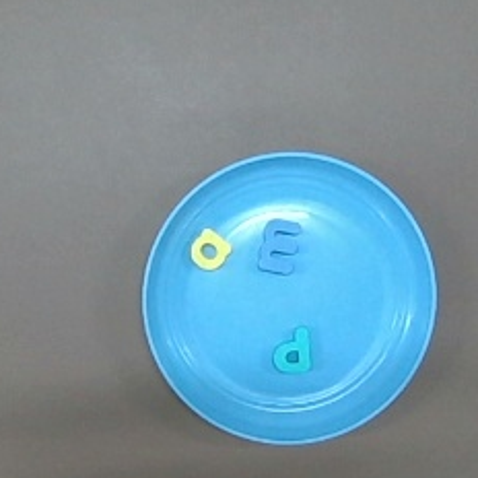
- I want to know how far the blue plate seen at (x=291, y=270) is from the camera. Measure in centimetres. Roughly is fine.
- Close to 55 centimetres.
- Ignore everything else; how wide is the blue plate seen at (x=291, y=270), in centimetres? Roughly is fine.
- Probably around 20 centimetres.
